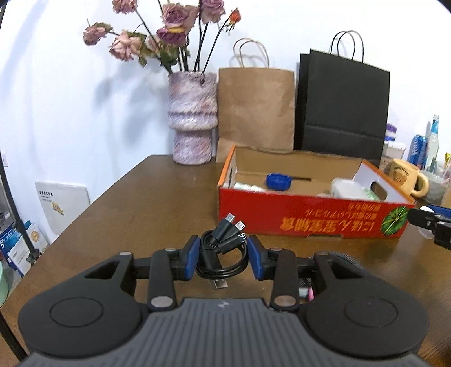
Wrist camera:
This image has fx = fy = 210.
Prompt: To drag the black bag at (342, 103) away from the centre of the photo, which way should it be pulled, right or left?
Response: right

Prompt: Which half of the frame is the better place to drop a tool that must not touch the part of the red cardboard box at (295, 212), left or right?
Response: left

